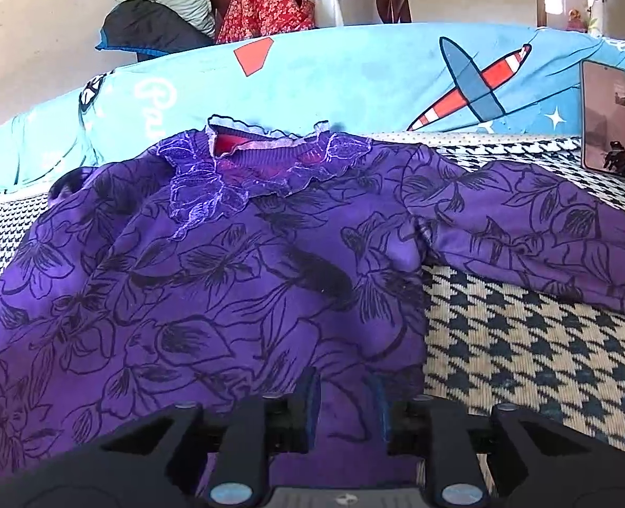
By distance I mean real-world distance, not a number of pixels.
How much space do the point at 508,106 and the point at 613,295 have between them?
34.1 cm

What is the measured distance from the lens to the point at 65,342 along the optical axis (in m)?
0.27

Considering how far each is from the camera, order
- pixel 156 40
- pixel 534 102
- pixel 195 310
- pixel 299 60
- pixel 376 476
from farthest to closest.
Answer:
pixel 156 40 → pixel 299 60 → pixel 534 102 → pixel 195 310 → pixel 376 476

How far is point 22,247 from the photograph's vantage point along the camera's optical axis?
35.4 centimetres

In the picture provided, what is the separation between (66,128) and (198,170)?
37.7 centimetres

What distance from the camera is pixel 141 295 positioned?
30.4 centimetres

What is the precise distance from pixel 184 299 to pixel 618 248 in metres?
0.34

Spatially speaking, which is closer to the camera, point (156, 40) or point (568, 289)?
point (568, 289)

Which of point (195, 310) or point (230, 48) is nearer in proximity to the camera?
point (195, 310)

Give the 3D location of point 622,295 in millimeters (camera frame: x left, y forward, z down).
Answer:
(-202, 198, 23)

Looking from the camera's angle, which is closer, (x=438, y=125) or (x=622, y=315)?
(x=622, y=315)

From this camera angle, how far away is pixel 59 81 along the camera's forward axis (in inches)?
55.70

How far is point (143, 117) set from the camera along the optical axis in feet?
1.93

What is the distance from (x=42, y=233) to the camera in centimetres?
36.4

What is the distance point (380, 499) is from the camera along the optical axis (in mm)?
52

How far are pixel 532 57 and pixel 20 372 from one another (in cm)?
66.4

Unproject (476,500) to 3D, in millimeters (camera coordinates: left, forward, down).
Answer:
(-25, 49, 38)

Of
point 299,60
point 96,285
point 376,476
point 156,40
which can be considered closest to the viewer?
point 376,476

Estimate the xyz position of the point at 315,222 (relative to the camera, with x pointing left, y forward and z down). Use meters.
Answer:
(-0.002, 0.347, -0.028)

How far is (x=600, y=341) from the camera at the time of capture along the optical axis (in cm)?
18.6

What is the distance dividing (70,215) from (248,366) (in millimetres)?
311

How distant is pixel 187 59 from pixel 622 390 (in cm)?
66.5

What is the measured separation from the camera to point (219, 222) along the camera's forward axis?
377 millimetres
